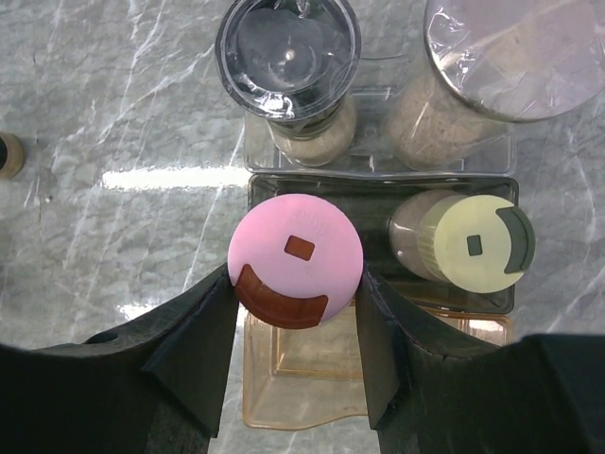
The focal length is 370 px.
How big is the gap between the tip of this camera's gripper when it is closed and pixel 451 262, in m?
0.076

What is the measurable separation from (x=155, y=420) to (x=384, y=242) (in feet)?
0.765

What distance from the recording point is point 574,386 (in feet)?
0.102

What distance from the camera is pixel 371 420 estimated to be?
0.338ft

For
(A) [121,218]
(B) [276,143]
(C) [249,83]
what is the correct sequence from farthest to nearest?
(A) [121,218] > (B) [276,143] > (C) [249,83]

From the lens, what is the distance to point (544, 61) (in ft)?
0.403

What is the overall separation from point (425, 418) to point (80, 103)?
0.352 m

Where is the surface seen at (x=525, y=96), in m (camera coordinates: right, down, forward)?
(0.073, -0.044, 0.124)

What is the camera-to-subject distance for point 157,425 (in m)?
0.072

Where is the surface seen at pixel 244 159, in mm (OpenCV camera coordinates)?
(-52, -52, 295)

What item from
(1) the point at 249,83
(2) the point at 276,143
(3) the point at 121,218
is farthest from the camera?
(3) the point at 121,218

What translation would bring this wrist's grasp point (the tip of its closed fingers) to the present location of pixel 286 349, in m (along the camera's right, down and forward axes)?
(-0.013, 0.081, 0.147)

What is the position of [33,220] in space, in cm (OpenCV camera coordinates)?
(-23.8, -0.4, 31.6)

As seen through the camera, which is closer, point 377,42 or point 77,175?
point 377,42

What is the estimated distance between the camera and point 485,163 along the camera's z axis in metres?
0.259

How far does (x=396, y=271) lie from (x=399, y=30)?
0.604ft

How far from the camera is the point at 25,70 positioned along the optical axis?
1.026 feet

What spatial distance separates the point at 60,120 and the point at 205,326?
0.303 m

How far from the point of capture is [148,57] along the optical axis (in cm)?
30.1

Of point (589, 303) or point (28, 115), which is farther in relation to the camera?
point (28, 115)

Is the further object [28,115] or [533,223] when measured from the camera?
[28,115]

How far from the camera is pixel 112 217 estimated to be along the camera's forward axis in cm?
30.8

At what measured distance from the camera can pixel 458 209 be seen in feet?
0.571

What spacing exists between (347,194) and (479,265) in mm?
131

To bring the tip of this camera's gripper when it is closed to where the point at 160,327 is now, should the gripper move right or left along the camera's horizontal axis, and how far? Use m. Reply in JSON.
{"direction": "left", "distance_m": 0.029}

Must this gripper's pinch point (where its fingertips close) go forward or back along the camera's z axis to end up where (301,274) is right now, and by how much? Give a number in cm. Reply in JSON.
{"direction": "back", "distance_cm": 2.0}

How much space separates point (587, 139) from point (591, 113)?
0.019 metres
